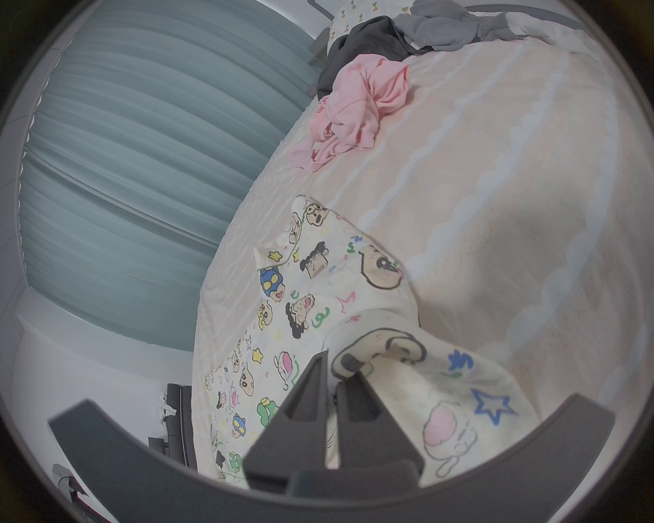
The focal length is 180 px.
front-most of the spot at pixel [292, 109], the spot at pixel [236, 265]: the spot at pixel [236, 265]
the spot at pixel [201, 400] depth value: 44.2 centimeters
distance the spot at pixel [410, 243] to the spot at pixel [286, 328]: 16.9 centimeters
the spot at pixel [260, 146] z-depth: 102.8 centimeters
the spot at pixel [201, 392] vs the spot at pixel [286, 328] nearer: the spot at pixel [286, 328]
